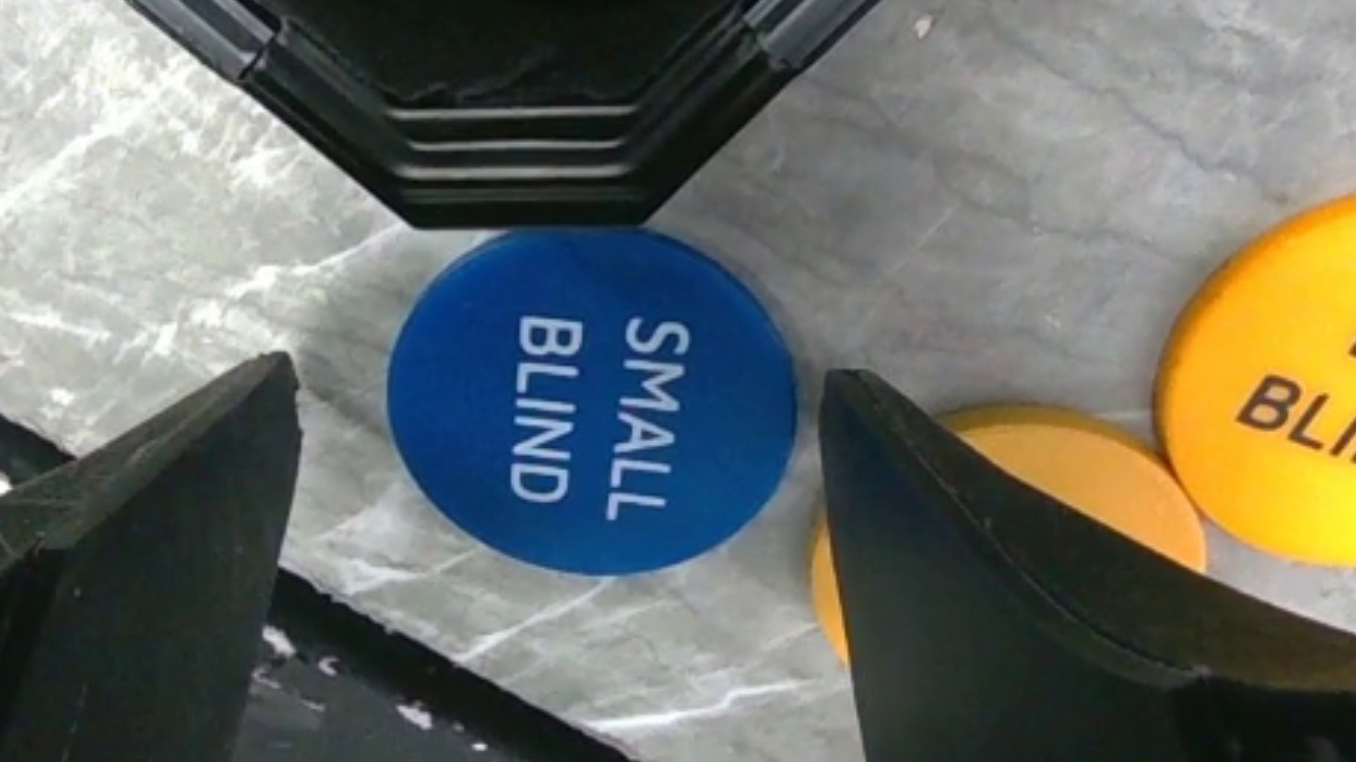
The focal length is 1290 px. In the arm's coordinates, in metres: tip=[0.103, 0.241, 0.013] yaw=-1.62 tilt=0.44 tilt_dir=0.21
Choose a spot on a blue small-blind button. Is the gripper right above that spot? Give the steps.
Blue small-blind button: at (592, 376)
Spot straight below the gripper: (556, 380)
Gap right in the image ≈ 0.005 m
Gap up in the image ≈ 0.001 m
Image right, in the arm's axes = (cos(yaw), sin(yaw)) = (cos(-1.62), sin(-1.62)) = (-0.049, -0.999)
Image up, in the arm's axes = (-sin(yaw), cos(yaw)) = (0.999, -0.049)
Move = gap right × image right + gap up × image up = 0.005 × (-0.049, -0.999) + 0.001 × (0.999, -0.049) = (0.001, -0.005) m
Goal = tip + move = (0.103, 0.241) + (0.001, -0.005) = (0.104, 0.236) m
Length of the move = √(0.001² + (-0.005)²) = 0.005 m
Lined up (within 0.02 m)? 0.005 < 0.02, so yes
